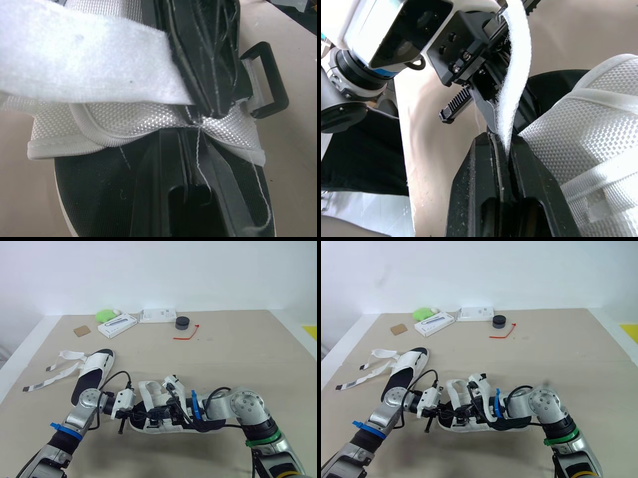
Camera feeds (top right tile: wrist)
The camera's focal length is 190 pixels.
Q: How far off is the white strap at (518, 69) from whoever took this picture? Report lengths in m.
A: ~0.081 m.
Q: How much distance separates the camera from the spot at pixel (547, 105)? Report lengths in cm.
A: ~10.6 cm.
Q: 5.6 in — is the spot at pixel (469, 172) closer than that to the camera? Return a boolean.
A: True
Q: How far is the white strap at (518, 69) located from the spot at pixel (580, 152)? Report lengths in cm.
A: ~4.2 cm.
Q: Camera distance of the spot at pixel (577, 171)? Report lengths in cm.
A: ~7.7 cm.
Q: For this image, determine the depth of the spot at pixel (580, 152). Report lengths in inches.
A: ~3.1 in.
